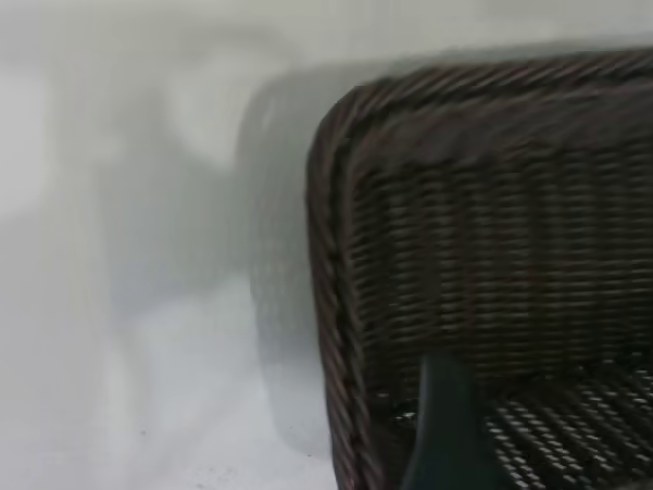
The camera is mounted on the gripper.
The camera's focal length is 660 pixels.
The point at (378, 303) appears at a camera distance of 339 mm.
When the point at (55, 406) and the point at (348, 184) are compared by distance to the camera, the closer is the point at (348, 184).
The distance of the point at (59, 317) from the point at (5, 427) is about 58 mm.
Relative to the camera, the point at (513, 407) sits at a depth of 353 mm.
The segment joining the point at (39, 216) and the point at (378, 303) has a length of 166 mm.
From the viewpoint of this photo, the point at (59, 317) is 313 mm away.
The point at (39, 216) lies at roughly 303 mm from the camera.
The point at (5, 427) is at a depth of 315 mm.
